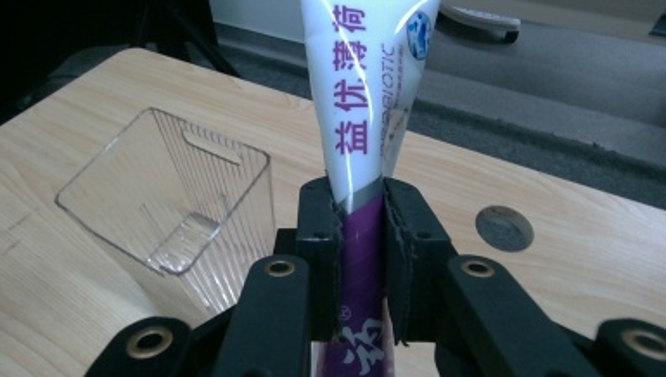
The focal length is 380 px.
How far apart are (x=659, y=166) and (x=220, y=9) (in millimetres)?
1686

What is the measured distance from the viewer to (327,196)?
0.309ft

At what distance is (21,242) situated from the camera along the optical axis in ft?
1.062

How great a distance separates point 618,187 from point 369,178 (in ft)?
4.459

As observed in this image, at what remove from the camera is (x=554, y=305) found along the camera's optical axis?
11.50 inches

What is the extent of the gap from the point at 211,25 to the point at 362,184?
1.570 metres

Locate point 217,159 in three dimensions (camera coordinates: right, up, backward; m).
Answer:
(-0.083, 0.020, -0.265)

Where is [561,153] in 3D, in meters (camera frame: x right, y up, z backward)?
(0.746, 0.116, -1.241)

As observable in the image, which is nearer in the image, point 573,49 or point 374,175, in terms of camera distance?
point 374,175

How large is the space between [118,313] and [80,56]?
5.552ft

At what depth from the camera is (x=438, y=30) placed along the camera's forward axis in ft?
5.606

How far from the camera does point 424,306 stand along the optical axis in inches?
3.11

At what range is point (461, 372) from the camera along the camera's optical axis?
0.226 feet

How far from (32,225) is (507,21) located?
1751 mm

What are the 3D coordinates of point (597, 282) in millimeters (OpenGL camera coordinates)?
(212, -75, -305)

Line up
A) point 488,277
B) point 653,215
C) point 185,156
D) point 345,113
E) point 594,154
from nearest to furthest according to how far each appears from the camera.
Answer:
point 488,277, point 345,113, point 185,156, point 653,215, point 594,154

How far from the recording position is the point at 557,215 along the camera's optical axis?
1.136 ft

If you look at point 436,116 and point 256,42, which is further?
point 256,42

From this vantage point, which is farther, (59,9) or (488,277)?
(59,9)

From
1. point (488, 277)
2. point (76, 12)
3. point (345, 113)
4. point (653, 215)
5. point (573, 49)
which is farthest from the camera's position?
point (573, 49)

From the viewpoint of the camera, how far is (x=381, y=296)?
9.3 centimetres

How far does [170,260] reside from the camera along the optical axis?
316 mm

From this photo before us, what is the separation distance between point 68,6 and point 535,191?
1619 mm
